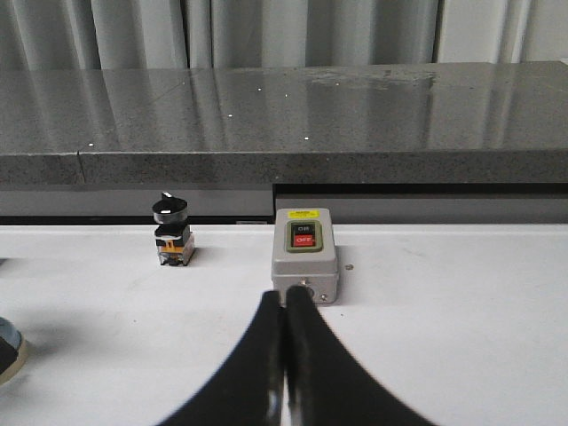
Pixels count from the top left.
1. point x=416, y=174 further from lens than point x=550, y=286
Yes
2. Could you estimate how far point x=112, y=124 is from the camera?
Approximately 61.8 centimeters
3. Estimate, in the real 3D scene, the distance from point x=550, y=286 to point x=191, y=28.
Approximately 93.7 centimeters
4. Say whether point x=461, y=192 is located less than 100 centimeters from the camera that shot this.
Yes
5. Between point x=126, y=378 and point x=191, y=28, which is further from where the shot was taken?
Point x=191, y=28
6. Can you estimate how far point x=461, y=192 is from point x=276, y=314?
Approximately 47.7 centimeters
